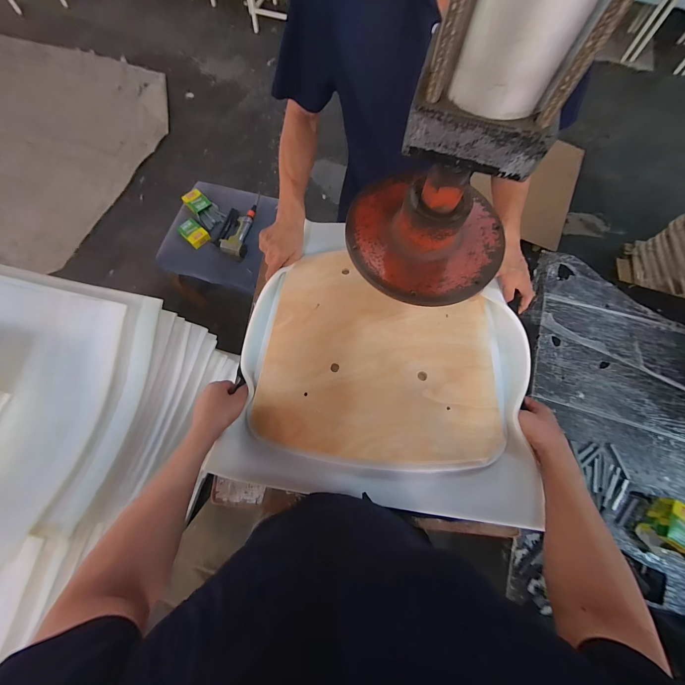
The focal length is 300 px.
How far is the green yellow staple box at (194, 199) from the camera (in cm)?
123.8
